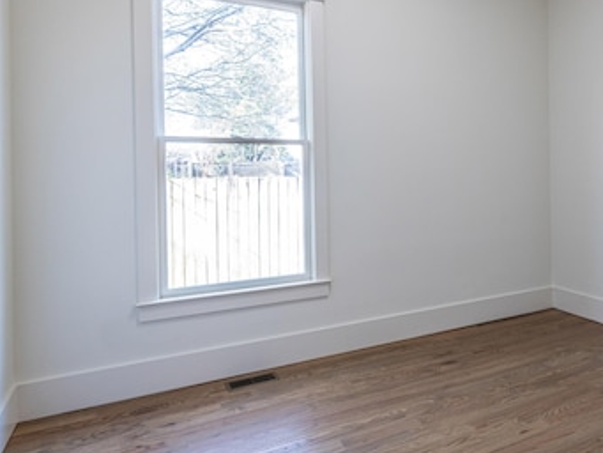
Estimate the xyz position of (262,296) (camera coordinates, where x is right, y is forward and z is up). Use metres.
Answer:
(-0.19, 2.94, -0.40)

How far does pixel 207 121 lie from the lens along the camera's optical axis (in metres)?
2.82

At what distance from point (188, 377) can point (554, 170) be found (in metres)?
3.04

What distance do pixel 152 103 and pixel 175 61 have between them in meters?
0.29

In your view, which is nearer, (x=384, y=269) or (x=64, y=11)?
(x=64, y=11)

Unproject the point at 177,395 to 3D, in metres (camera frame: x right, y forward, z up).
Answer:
(-0.60, 2.77, -0.87)

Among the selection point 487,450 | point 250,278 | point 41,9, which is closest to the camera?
point 487,450

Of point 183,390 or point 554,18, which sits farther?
point 554,18

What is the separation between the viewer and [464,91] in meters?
3.23

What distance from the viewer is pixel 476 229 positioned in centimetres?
337

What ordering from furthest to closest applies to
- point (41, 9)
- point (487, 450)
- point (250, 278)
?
1. point (250, 278)
2. point (41, 9)
3. point (487, 450)

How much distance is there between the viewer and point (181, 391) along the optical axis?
9.19ft

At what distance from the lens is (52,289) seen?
104 inches

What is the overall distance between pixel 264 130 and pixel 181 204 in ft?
2.10

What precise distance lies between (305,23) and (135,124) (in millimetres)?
1158

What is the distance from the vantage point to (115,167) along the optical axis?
266 cm

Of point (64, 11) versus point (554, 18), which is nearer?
point (64, 11)

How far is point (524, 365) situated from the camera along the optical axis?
2.65 m

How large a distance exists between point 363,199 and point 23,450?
2.02 meters

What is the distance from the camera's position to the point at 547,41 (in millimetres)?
3432

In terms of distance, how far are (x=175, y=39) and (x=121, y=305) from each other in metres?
1.46

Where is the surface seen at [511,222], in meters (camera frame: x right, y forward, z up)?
(1.69, 3.47, 0.03)

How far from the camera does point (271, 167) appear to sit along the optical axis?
2.97 metres
